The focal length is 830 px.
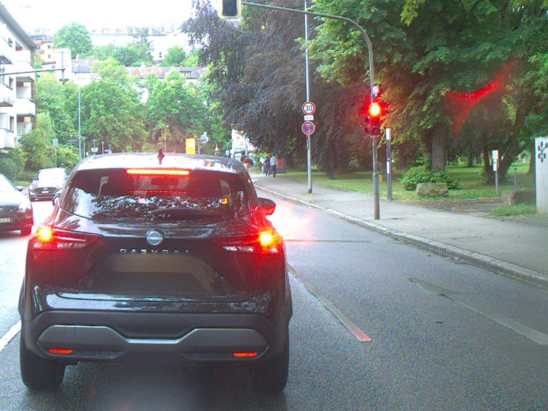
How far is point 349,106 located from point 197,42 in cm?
1637

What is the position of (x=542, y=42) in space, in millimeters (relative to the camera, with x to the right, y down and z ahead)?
(10232, -5964, 32815)

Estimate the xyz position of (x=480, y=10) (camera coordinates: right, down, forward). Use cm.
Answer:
(778, -707, 3219)

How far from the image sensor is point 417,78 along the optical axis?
35833mm

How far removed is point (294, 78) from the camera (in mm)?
44247

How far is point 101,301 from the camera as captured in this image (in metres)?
5.01

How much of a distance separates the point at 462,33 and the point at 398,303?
26.1 metres

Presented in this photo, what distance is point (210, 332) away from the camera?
505 centimetres

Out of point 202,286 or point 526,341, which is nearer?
point 202,286

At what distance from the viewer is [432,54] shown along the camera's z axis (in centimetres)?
3239

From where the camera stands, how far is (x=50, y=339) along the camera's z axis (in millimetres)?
4986

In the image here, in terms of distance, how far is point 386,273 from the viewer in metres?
12.7

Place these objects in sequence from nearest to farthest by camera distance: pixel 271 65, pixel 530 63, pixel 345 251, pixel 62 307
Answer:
pixel 62 307 → pixel 345 251 → pixel 530 63 → pixel 271 65

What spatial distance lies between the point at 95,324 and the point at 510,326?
195 inches

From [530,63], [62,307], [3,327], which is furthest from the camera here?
[530,63]

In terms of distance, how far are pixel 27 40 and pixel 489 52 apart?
156 ft

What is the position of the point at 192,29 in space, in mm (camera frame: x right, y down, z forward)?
(-6192, -12755, 62556)

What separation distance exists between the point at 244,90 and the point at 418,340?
5079cm

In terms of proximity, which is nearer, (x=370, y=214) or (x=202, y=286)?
(x=202, y=286)

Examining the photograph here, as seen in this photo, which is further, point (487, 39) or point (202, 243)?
point (487, 39)

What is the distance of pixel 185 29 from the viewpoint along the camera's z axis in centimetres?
6322

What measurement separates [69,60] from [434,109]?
15.2m

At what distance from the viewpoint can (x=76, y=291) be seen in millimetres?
4927
